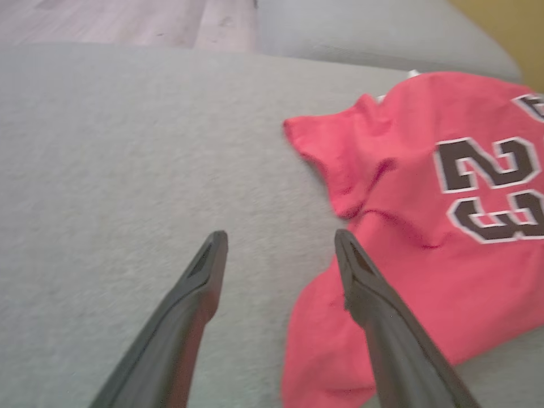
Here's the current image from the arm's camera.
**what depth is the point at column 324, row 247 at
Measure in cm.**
Around 18.8 centimetres

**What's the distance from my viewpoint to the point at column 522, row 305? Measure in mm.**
Around 152 millimetres

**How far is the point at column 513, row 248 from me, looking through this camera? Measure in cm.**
Around 18.2 centimetres

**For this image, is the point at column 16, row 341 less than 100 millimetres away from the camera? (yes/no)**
No

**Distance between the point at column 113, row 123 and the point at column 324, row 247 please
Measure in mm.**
Around 204 millimetres

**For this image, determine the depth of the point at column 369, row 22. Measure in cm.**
Around 57.3 centimetres

